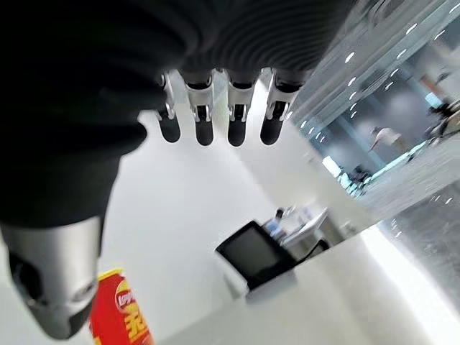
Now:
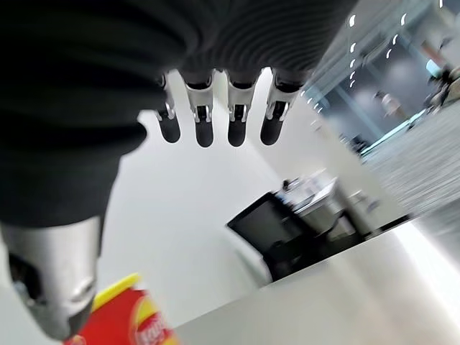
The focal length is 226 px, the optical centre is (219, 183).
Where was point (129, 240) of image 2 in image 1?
[120, 259]
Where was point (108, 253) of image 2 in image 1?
[99, 270]
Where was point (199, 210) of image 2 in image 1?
[190, 233]
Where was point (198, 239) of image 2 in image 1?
[186, 262]
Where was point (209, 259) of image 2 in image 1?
[195, 282]
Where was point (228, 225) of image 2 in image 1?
[216, 249]
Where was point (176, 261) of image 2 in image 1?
[162, 281]
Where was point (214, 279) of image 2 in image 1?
[198, 301]
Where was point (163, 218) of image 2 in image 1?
[154, 240]
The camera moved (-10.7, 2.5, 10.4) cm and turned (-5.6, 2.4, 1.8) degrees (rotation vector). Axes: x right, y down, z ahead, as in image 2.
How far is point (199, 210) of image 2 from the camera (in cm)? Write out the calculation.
Match in image 1: (190, 233)
Lens distortion: small
Corrected for the turn = (190, 233) rotated by (5.6, -2.4, -1.8) degrees = (182, 211)
Shift in x = 182 - 199 = -17 px
Pixels from centre = 182 - 219 = -37 px
Depth = (focal length * move right - pixels from centre * move ahead) / shift = (226 * (-10.7) - (-37) * 10.4) / (-17) = (-2418.2 - (-384.8)) / (-17) = -2033.4 / (-17) = 119.6 cm
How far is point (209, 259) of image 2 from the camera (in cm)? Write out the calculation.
Match in image 1: (195, 282)
Lens distortion: small
Corrected for the turn = (195, 282) rotated by (5.6, -2.4, -1.8) degrees = (189, 258)
Shift in x = 189 - 209 = -20 px
Pixels from centre = 189 - 219 = -30 px
Depth = (focal length * move right - pixels from centre * move ahead) / shift = (226 * (-10.7) - (-30) * 10.4) / (-20) = (-2418.2 - (-312)) / (-20) = -2106.2 / (-20) = 105.3 cm
